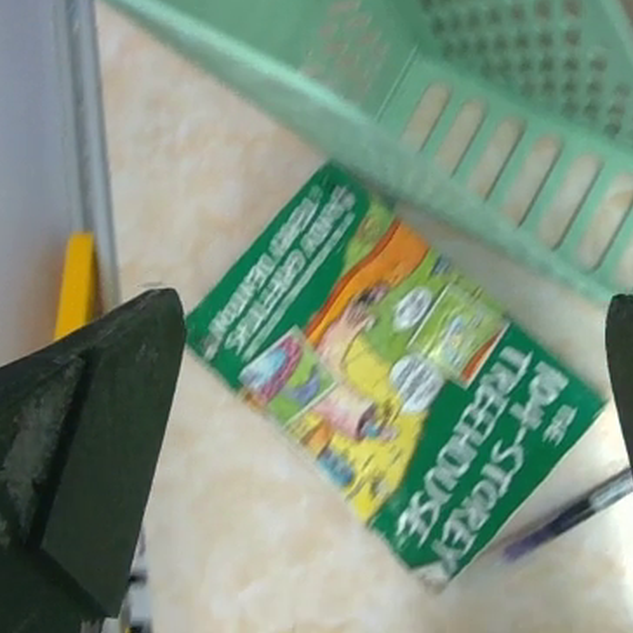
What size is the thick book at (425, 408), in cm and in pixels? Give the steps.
Physical size ≈ 19.3 cm
Edges: (250, 249), (524, 499)
Apparent size = √((524 − 250)² + (499 − 249)²) = 371 px
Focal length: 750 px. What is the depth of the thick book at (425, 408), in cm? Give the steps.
Depth = focal length × physical size / apparent size = 750 × 19.3 / 371 = 39.0 cm
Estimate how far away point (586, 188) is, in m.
0.42
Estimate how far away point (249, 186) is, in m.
0.46
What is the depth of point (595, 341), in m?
0.40
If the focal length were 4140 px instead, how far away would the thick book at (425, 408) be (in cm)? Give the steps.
Depth = focal length × physical size / apparent size = 4140 × 19.3 / 371 = 215.4 cm
